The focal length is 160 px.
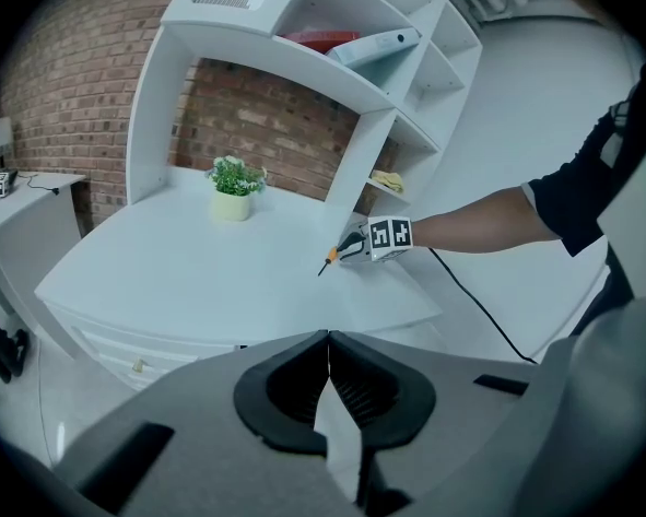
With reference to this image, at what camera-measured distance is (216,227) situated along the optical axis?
0.406 m

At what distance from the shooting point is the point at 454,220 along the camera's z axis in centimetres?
24.5

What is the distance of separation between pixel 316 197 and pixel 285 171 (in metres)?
0.202

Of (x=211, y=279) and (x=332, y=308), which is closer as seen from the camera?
(x=211, y=279)

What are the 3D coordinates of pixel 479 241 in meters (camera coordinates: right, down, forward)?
(0.255, -0.026, 0.207)

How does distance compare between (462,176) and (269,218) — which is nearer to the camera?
(269,218)

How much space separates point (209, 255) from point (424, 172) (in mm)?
799

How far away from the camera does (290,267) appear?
1.297 feet

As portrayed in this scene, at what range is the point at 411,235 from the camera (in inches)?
12.26

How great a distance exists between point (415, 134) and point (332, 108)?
37.5 centimetres

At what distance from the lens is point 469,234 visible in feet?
0.719

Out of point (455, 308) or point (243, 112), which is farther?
point (455, 308)

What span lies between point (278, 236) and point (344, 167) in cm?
39.8

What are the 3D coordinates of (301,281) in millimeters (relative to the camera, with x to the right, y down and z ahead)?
(-49, 52, 369)

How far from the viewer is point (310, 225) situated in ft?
2.158

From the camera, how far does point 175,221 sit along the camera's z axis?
353 mm

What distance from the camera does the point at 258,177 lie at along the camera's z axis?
471mm
